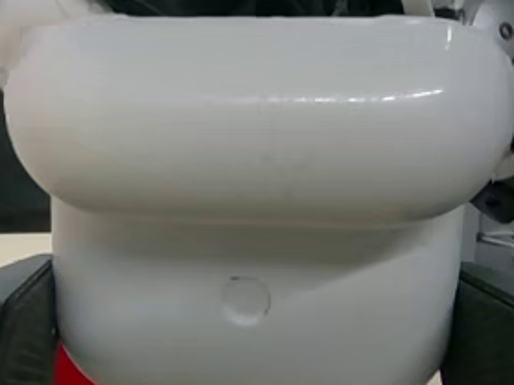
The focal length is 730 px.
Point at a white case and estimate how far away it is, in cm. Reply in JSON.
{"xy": [253, 198], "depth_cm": 7.6}
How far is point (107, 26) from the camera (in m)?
0.080
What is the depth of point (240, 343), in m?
0.087
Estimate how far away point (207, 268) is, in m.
0.086
